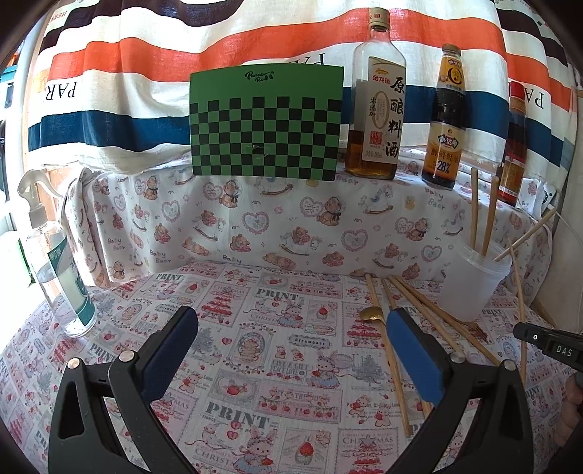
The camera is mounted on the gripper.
**What's the camera's distance to pixel (x=229, y=326), in centimeters? Return JSON.**
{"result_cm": 23.3}

**Pixel (x=432, y=267) to pixel (x=386, y=242), how far, in centimeters? Return JSON.**
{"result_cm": 10.4}

**Please tell me whether pixel (x=432, y=267) or pixel (x=268, y=113) is farther from the camera. Return JSON.**
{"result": "pixel (x=432, y=267)"}

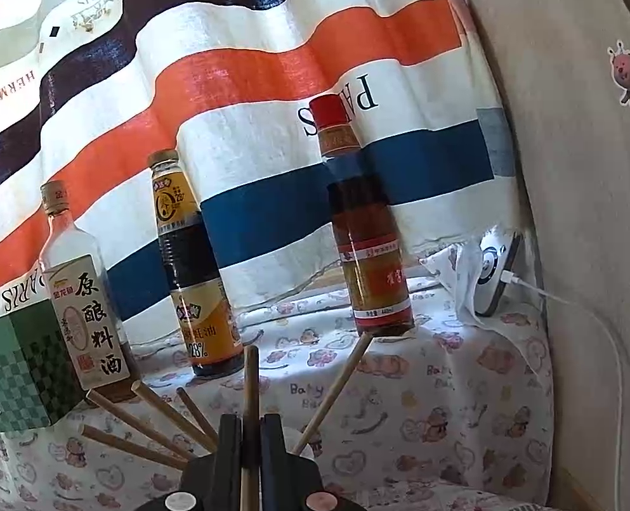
**What's the camera's distance to pixel (x=485, y=170), in centimeters? Return JSON.**
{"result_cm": 38.6}

**Pixel (x=485, y=170) to pixel (x=336, y=508), how far, in centimeters? Return JSON.**
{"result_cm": 39.1}

**Please tell me whether pixel (x=336, y=508) or pixel (x=224, y=30) is farther from the camera. Return JSON.**
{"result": "pixel (x=224, y=30)"}

